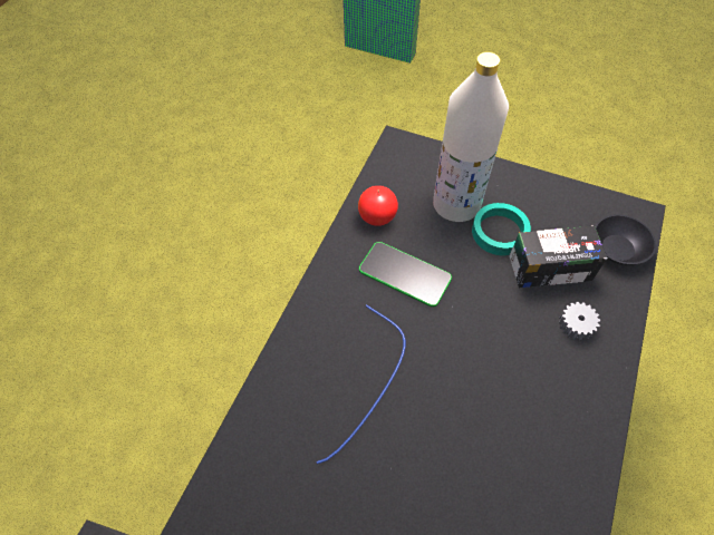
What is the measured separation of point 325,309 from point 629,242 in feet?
1.77

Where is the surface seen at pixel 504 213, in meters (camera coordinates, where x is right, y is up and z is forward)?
(0.264, 0.097, 1.004)

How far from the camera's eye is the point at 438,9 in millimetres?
2446

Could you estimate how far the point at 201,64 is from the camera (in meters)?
2.27

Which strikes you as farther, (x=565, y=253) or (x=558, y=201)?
(x=558, y=201)

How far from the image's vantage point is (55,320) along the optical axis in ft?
5.45

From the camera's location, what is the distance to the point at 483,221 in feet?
3.31

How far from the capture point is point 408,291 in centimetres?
92.3

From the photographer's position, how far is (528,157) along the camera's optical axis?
1.98 meters

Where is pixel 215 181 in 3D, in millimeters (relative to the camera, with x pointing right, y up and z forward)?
(-488, 299, 1940)

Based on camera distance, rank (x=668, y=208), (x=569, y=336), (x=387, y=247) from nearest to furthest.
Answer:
(x=569, y=336), (x=387, y=247), (x=668, y=208)

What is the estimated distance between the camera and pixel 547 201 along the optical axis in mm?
1030

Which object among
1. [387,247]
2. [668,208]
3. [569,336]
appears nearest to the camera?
[569,336]

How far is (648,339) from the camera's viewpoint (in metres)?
1.60

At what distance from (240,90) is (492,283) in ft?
5.21

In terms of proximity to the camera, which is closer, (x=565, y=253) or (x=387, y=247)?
(x=565, y=253)

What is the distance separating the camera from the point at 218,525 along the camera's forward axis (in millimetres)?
746

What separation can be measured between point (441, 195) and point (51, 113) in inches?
70.96

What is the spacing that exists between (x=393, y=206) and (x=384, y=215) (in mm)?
23

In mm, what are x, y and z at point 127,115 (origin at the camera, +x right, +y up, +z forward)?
(-865, 575, 2119)

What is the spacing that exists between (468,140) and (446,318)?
28.0cm

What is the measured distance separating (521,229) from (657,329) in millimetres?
891
